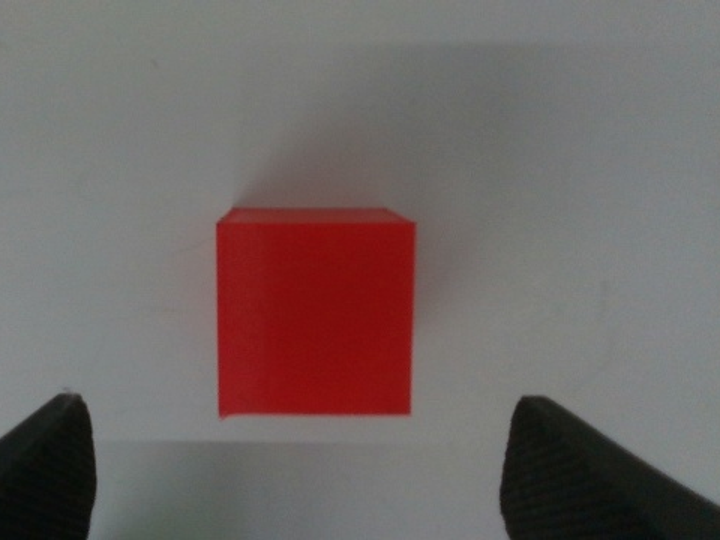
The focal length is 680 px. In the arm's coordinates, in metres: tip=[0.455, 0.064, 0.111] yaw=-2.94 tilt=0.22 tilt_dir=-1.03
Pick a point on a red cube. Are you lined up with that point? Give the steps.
Red cube: at (314, 263)
Going straight down, the gripper lands at: (302, 361)
Error right in the image ≈ 0.003 m
Error up in the image ≈ 0.026 m
Image right, in the arm's axes = (cos(yaw), sin(yaw)) = (cos(-2.94), sin(-2.94)) = (-0.980, -0.200)
Image up, in the arm's axes = (-sin(yaw), cos(yaw)) = (0.200, -0.980)
Move = error right × image right + error up × image up = 0.003 × (-0.980, -0.200) + 0.026 × (0.200, -0.980) = (0.002, -0.026) m
New position = tip + move = (0.455, 0.064) + (0.002, -0.026) = (0.457, 0.038) m
Length of the move = √(0.002² + (-0.026)²) = 0.026 m
Lined up (within 0.02 m)? 0.026 ≥ 0.02, so no
